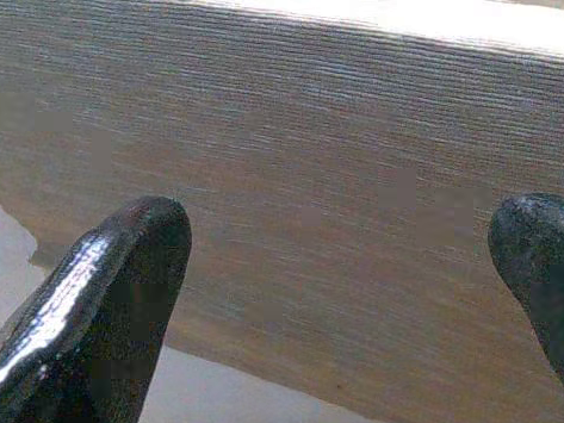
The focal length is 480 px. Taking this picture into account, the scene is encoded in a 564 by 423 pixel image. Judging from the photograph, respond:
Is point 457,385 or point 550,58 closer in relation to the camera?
point 550,58

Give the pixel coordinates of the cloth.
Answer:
(313, 199)

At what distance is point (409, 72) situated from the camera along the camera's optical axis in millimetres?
142

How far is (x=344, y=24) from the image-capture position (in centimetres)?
14.6

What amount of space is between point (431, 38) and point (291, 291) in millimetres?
116

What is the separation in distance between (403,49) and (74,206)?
0.546 ft

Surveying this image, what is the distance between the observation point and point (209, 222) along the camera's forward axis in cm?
20.3

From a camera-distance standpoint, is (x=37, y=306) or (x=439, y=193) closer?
(x=37, y=306)

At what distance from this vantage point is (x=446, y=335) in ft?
0.619

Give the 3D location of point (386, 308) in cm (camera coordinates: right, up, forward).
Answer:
(4.2, -3.8, 19.3)

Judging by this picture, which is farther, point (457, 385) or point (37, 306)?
point (457, 385)

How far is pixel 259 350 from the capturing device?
0.238 meters

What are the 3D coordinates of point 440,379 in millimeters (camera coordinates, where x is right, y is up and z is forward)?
(66, -70, 204)

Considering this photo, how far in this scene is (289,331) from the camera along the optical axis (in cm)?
22.2

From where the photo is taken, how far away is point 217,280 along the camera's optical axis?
0.725 feet

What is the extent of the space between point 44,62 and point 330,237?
0.428ft

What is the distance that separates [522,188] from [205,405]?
217mm

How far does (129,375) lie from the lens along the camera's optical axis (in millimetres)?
74
